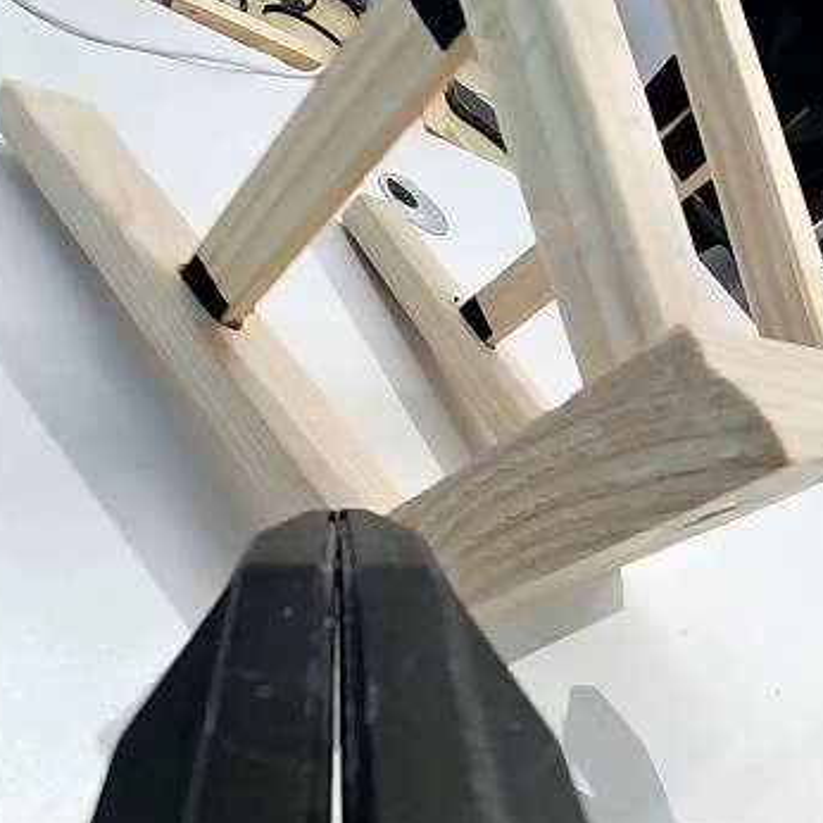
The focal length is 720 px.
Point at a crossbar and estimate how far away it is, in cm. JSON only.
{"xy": [310, 158], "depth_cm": 20.1}
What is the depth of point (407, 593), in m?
0.073
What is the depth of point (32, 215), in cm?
26.1
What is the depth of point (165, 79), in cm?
38.5
